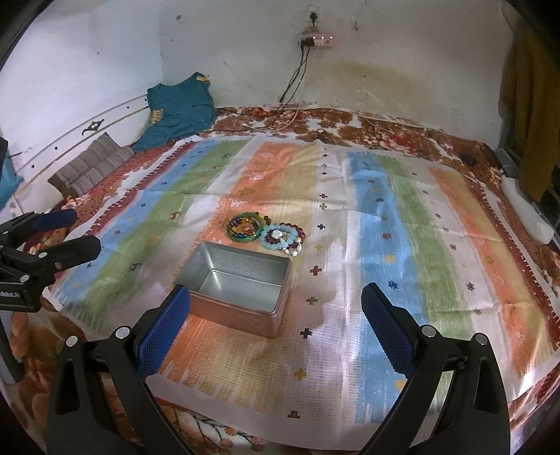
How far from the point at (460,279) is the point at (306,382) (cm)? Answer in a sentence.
Between the point at (306,382) and the point at (460,279), the distance is 35.6 centimetres.

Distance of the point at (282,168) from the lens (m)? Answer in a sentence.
In this image, the depth of the point at (282,168) is roughly 0.615 metres.

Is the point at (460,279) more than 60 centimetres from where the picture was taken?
No.

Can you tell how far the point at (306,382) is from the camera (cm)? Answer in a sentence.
The point at (306,382) sits 20.5 centimetres from the camera.

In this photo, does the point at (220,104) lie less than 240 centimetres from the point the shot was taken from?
Yes.

